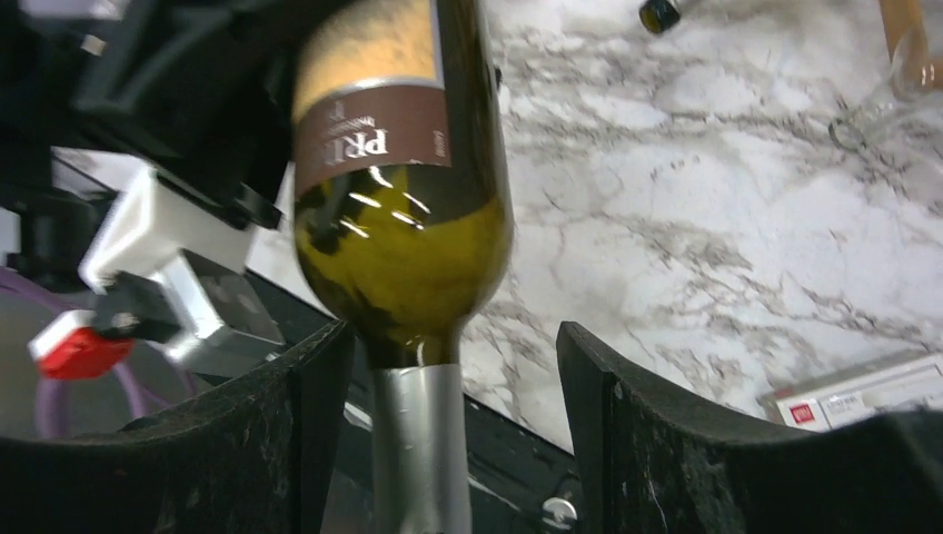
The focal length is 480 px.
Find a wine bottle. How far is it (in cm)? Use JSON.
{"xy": [404, 227], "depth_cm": 13.5}
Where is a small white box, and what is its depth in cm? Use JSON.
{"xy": [895, 383], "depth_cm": 33.2}
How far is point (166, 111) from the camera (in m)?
0.13
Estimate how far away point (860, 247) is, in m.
0.37
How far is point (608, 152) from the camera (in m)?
0.43
